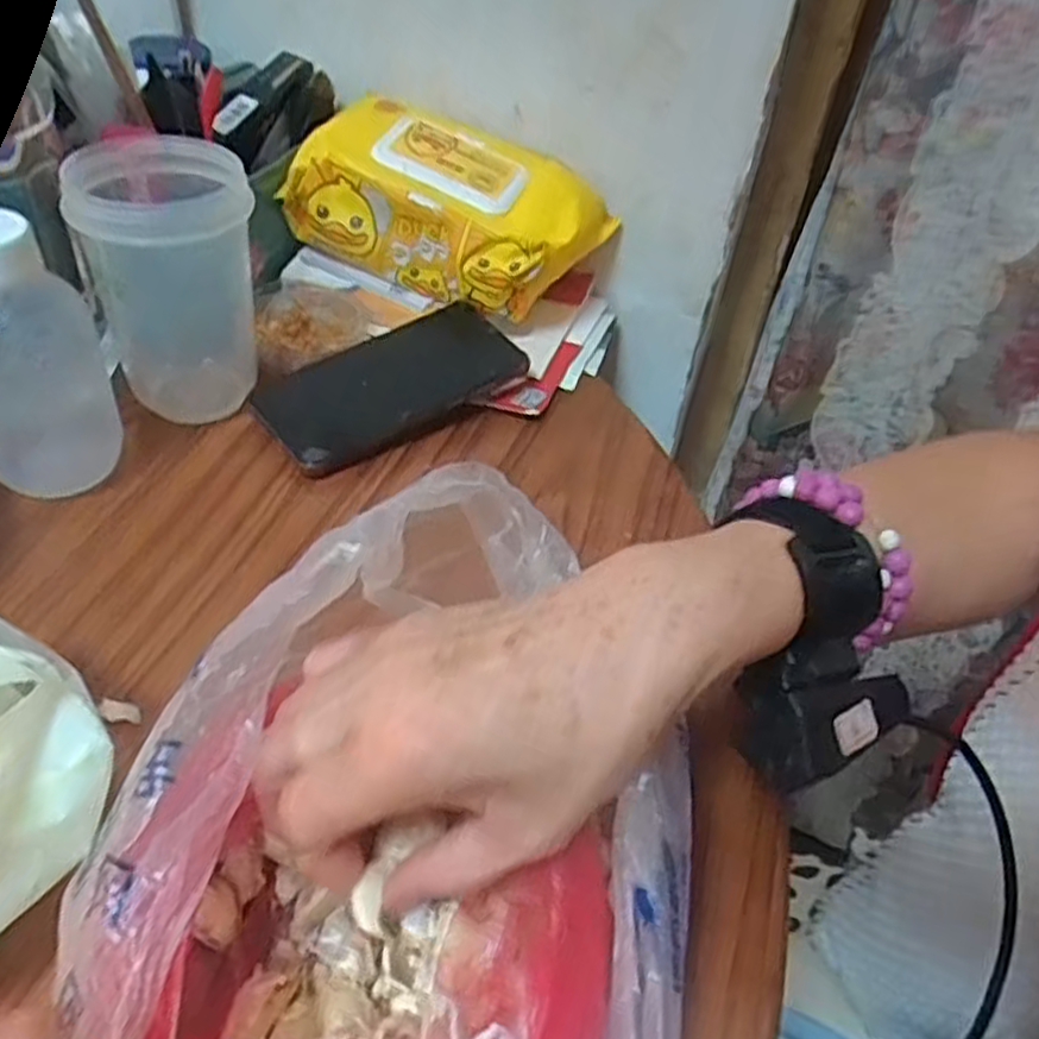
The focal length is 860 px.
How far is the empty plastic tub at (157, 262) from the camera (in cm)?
48.8
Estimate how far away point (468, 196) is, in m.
0.545
